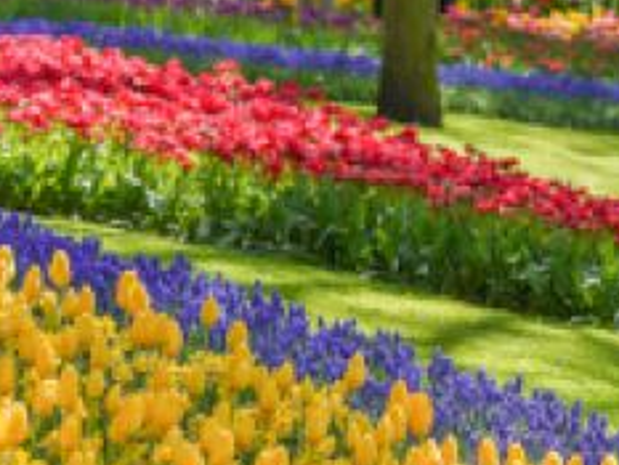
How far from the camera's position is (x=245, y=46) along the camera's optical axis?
20.1m

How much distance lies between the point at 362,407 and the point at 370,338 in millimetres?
943

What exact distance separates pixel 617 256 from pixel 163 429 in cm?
524

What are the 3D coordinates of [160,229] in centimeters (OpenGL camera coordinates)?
(-65, 1, -1175)

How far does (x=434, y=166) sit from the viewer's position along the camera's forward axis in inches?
486

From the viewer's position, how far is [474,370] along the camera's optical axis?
882cm

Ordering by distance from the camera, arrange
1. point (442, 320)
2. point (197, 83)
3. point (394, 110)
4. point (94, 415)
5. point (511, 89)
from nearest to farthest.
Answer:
point (94, 415)
point (442, 320)
point (197, 83)
point (394, 110)
point (511, 89)

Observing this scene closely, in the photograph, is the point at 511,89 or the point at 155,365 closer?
the point at 155,365

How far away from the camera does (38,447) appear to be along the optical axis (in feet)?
20.9

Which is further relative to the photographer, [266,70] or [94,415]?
[266,70]

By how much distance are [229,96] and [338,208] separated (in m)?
3.12

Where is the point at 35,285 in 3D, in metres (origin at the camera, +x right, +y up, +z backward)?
(-0.71, -0.14, -6.99)

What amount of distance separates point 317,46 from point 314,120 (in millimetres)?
9381

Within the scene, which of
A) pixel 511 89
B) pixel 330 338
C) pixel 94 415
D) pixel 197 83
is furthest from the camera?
pixel 511 89

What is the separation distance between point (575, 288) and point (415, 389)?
3.75 meters

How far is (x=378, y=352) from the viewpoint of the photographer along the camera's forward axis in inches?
313

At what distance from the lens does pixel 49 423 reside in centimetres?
672

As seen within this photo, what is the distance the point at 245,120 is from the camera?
1296cm

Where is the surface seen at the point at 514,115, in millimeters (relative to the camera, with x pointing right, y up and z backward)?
(1552, 892, -20127)

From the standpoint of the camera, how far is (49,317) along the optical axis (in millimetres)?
7419

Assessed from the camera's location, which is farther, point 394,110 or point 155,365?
point 394,110

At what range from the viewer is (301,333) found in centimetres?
804

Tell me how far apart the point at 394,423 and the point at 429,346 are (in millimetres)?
3710
